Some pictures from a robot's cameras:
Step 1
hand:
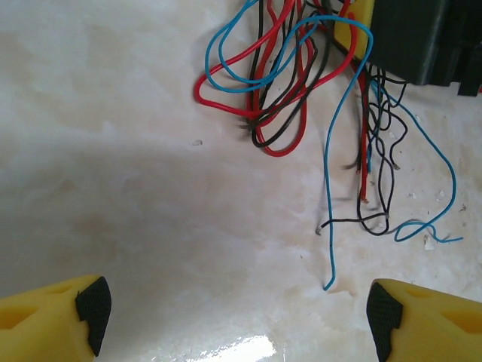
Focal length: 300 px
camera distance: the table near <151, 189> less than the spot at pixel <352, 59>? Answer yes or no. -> yes
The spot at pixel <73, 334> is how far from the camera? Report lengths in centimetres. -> 8
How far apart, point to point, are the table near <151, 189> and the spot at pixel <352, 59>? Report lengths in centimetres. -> 19
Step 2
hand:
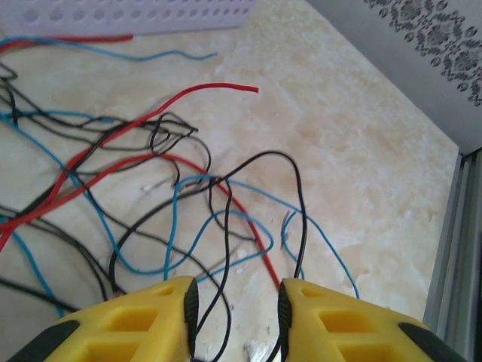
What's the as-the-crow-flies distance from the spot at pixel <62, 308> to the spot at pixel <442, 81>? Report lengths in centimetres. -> 60
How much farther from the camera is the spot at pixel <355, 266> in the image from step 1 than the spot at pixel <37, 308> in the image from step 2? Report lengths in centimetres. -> 7
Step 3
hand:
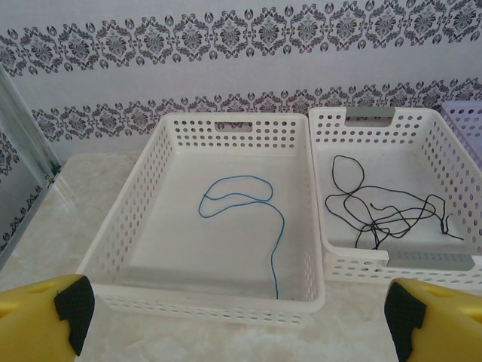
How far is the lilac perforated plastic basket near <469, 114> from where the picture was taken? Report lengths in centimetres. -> 50
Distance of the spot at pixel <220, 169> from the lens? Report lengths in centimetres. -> 53
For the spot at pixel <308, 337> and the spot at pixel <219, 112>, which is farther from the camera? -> spot at pixel <219, 112>
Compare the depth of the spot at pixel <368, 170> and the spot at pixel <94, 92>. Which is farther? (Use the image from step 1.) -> spot at pixel <368, 170>
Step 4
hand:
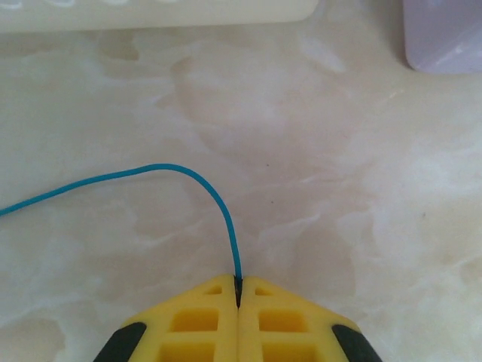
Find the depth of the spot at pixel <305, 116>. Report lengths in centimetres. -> 10
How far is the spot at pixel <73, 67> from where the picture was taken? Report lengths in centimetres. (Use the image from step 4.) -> 10
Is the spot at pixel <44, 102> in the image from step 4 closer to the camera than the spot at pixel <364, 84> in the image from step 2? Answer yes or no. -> yes
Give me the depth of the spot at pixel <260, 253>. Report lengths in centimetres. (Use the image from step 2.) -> 20
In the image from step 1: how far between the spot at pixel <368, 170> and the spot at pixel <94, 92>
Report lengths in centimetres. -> 19
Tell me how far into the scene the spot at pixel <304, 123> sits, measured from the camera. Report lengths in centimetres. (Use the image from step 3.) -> 49
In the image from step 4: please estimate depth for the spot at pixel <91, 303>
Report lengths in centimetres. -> 10
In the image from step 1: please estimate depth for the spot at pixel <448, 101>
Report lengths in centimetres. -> 31
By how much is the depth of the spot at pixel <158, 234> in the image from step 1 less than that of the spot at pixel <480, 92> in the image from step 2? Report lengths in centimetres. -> 33
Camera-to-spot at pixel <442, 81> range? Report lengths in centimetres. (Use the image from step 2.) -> 49
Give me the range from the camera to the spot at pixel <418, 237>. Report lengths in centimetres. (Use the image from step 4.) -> 10
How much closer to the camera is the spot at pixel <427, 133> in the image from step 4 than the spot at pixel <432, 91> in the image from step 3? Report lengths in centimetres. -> 43
